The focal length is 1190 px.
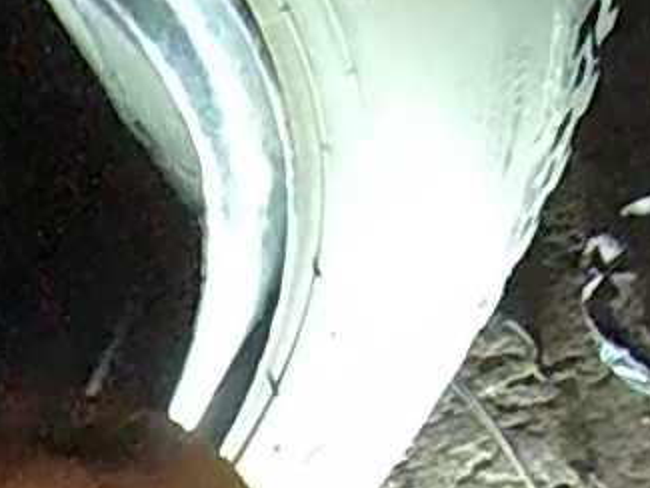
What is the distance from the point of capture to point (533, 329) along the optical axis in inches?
32.69

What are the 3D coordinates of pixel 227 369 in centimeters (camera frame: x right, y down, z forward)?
(-3.3, 4.3, 40.4)

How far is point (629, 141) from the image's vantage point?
86.5 cm

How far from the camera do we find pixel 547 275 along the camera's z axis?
84.4 cm

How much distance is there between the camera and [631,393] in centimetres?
79.5

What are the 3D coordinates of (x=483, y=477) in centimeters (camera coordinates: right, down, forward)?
(10.2, 15.0, 75.9)

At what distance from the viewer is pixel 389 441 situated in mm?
500

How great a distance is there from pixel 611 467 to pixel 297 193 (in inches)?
18.80

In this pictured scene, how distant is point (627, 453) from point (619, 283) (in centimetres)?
12.1

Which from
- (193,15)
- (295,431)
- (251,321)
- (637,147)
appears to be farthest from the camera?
(637,147)

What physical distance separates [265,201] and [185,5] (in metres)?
0.09

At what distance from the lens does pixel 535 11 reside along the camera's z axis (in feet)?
1.11

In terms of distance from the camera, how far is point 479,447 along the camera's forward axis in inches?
30.30

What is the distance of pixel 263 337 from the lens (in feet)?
1.31

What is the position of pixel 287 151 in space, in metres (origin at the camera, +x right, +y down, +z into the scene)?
(-0.011, -0.027, 0.344)

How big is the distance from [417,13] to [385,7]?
1.2 cm

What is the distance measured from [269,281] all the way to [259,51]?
98 mm

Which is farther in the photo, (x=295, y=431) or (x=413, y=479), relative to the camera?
(x=413, y=479)

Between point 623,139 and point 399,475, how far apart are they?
0.30m

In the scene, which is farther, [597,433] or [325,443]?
[597,433]

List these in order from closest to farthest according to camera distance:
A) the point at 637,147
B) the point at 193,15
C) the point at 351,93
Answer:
1. the point at 193,15
2. the point at 351,93
3. the point at 637,147

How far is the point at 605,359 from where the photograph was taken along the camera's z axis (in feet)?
2.65

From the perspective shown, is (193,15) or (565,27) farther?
(565,27)
